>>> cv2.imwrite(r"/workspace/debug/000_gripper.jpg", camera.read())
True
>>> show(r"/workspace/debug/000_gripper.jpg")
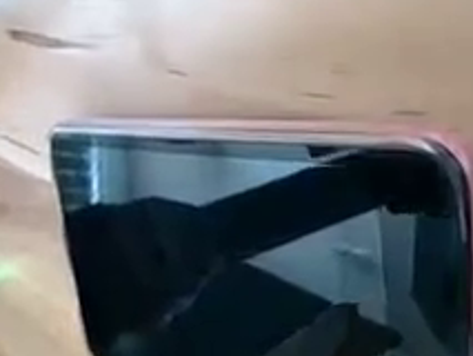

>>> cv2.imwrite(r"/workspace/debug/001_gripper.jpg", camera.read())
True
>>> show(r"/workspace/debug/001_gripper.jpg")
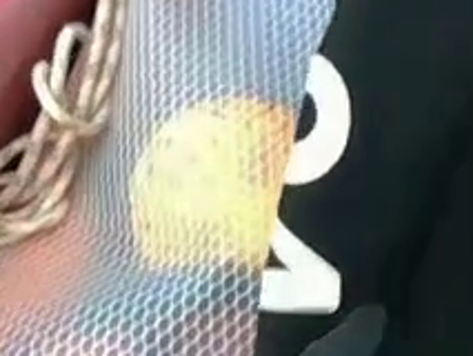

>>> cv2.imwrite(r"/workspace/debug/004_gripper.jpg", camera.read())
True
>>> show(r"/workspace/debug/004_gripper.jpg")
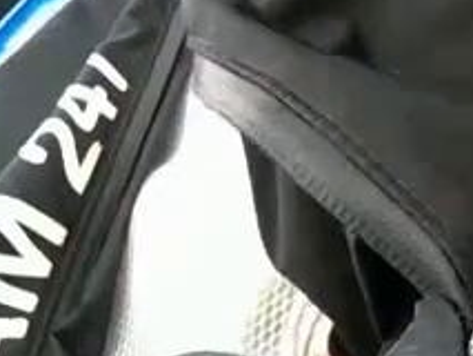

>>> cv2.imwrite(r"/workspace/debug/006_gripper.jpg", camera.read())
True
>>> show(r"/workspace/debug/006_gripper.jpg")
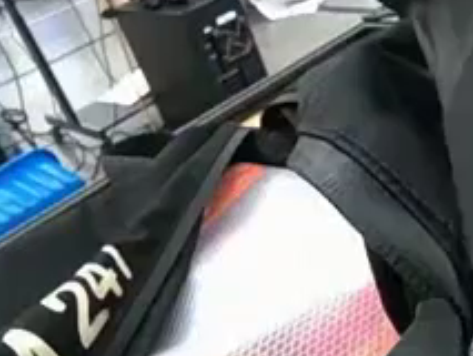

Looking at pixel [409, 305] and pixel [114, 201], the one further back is pixel [114, 201].
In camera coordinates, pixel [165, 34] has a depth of 279 centimeters.
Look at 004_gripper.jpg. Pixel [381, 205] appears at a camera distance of 11 centimeters.
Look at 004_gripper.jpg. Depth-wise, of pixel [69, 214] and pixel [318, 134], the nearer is pixel [318, 134].
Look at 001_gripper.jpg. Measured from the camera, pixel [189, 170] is 22 centimeters away.
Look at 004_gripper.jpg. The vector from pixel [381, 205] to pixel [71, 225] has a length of 14 centimeters.
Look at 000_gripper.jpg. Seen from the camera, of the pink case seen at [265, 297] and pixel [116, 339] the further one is pixel [116, 339].
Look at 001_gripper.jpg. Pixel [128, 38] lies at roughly 25 centimeters from the camera.
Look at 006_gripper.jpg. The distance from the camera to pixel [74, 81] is 382 centimeters.
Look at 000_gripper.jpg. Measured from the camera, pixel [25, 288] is 30 centimeters away.
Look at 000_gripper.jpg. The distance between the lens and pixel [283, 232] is 14 centimeters.
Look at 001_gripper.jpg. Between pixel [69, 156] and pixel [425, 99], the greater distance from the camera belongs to pixel [69, 156].
